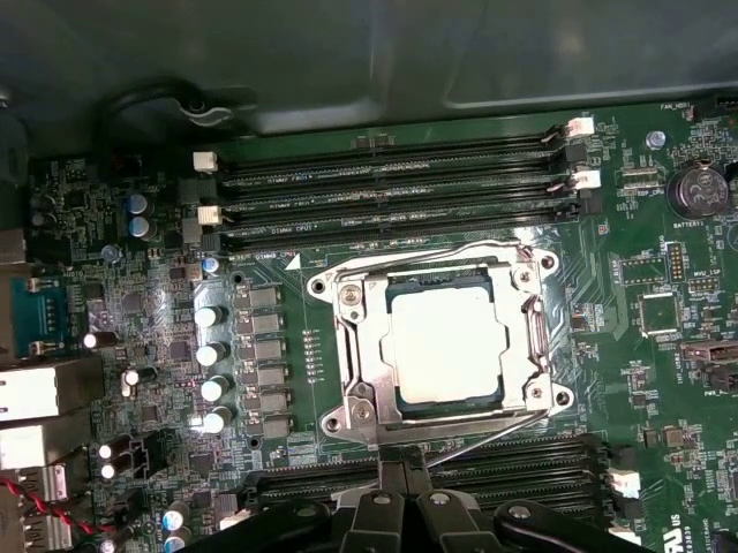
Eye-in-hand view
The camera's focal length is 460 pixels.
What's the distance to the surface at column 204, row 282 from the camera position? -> 18.3 centimeters
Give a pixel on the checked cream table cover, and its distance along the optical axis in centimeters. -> Not in this picture
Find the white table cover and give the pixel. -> Not in the image
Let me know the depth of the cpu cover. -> 17.7 centimeters
